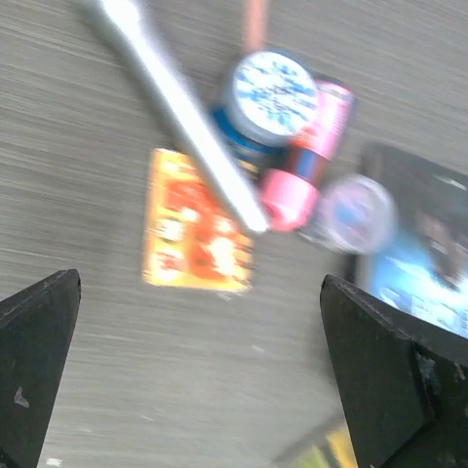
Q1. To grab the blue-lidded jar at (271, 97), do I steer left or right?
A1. Right

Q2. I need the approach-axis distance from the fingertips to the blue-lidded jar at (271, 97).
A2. 18 cm

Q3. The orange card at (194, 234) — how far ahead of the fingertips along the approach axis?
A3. 13 cm

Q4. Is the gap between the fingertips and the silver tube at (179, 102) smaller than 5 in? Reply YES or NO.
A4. NO

